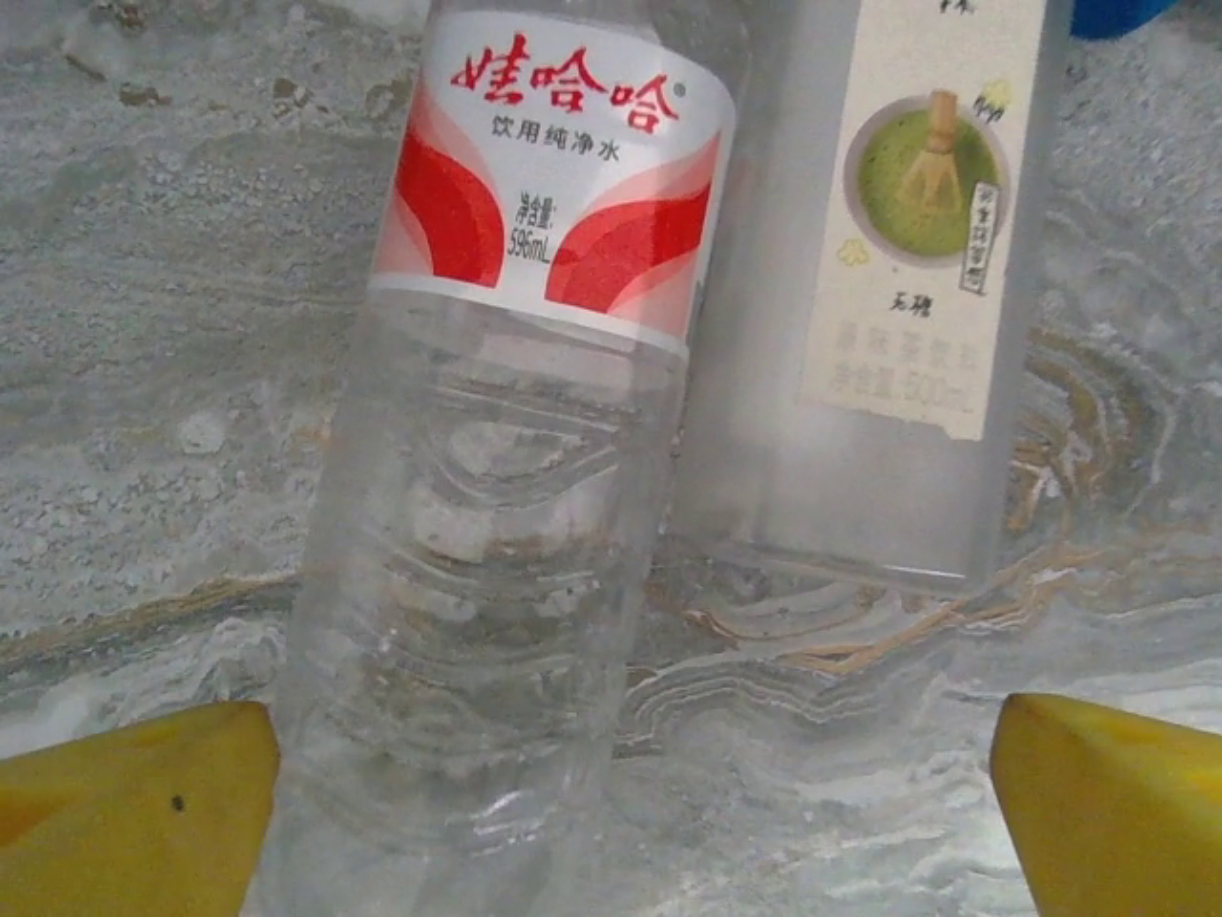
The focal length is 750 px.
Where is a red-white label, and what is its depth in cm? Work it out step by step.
Pixel: (558, 190)
Edge pixels: (405, 139), (717, 208)
Span in the image = sqrt((717 - 405)**2 + (208 - 139)**2) = 320 px
True span ~ 5.4 cm
Depth = focal length * true span / span in the image = 750 * 5.4 / 320 = 12.7 cm
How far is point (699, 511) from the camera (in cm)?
13.6
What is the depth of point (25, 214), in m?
0.175
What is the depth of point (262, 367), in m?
0.177
